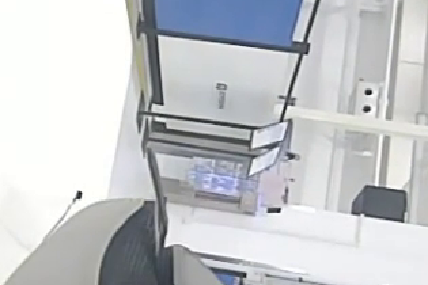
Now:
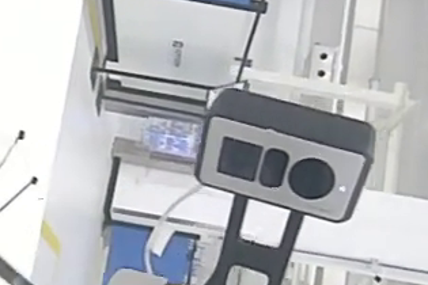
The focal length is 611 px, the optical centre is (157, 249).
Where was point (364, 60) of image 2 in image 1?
[410, 95]
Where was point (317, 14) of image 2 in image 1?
[360, 51]
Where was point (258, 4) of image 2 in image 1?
[301, 45]
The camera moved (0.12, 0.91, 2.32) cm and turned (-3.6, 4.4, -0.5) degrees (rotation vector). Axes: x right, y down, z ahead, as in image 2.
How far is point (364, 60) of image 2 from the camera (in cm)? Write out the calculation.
Match in image 1: (410, 95)
Lens distortion: small
Corrected for the turn = (410, 95) rotated by (3.6, -4.4, 0.5) degrees = (362, 60)
Disparity in x = 362 - 364 = -2 px, too small to triangulate
Depth by eye ~ 508.6 cm
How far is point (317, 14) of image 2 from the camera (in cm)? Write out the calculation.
Match in image 1: (360, 51)
Lens distortion: small
Corrected for the turn = (360, 51) rotated by (3.6, -4.4, 0.5) degrees = (315, 14)
Disparity in x = 315 - 317 = -2 px, too small to triangulate
Depth by eye ~ 492.9 cm
